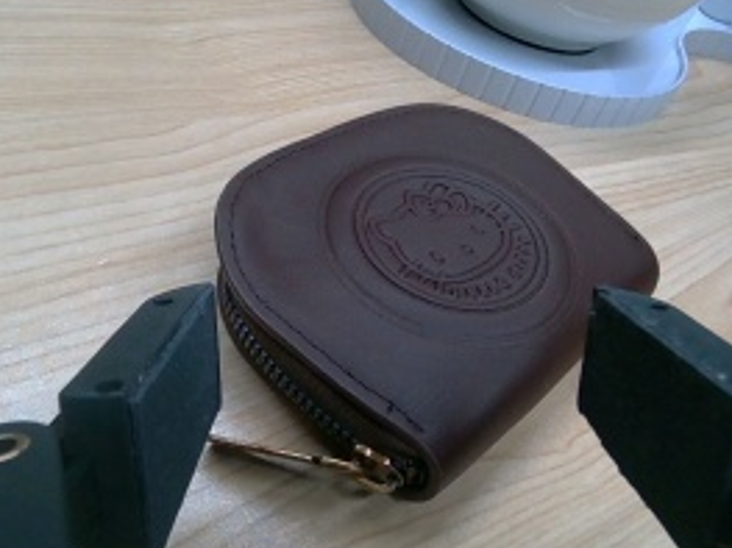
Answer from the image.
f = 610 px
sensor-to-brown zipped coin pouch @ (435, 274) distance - 14.1 cm
